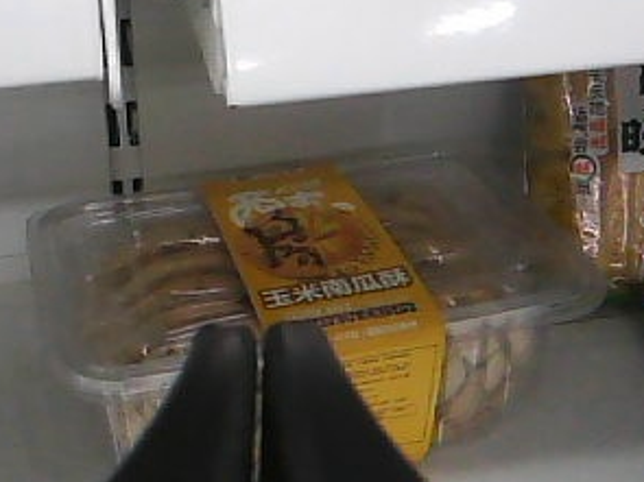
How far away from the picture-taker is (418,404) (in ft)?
1.540

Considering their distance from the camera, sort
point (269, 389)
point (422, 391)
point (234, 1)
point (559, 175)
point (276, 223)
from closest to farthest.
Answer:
point (269, 389)
point (234, 1)
point (422, 391)
point (276, 223)
point (559, 175)

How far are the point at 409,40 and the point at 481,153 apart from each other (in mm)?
456

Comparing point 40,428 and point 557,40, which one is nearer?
point 557,40

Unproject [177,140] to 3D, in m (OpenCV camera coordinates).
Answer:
(-0.082, -0.057, 0.613)

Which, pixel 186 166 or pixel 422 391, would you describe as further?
pixel 186 166

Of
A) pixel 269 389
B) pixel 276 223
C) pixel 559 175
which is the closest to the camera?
pixel 269 389

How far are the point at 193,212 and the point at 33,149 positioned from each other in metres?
0.129

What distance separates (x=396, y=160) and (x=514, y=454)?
0.527ft

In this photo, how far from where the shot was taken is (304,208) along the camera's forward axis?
519 millimetres

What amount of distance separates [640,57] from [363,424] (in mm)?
137

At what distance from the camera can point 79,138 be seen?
1.970 ft

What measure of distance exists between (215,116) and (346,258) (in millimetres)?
170

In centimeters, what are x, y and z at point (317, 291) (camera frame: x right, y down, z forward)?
(-0.2, 2.1, 45.6)

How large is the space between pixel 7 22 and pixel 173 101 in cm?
39.8

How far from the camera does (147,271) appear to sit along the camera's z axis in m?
0.484

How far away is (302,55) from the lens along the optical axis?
196 millimetres

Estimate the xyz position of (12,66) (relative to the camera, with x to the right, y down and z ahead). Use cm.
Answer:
(-6.1, -3.4, 20.7)

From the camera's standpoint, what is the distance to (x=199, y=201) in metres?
0.532

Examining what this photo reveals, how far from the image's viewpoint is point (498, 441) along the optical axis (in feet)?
1.700

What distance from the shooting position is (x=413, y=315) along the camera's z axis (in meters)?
0.447

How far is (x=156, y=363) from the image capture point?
0.426m

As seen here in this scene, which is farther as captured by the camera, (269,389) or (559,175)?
(559,175)
